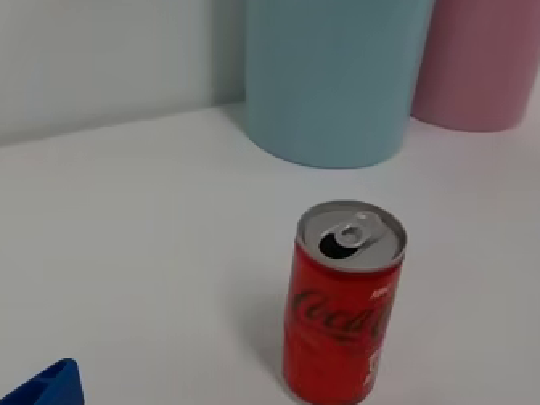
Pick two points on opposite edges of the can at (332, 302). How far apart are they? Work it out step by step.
Actual size ≈ 5.0 cm
Edge pixels: (287, 295), (389, 312)
Size in pixels = sqrt((389 - 287)^2 + (312 - 295)^2) = 103 px
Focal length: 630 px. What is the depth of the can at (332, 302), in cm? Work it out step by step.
Distance from the camera = focal length * actual size / size in pixels = 630 * 5.0 / 103 = 30.6 cm
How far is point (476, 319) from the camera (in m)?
0.400
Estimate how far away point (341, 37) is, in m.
0.466
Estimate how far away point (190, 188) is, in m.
0.495
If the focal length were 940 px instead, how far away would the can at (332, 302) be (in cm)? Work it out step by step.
Distance from the camera = focal length * actual size / size in pixels = 940 * 5.0 / 103 = 45.6 cm
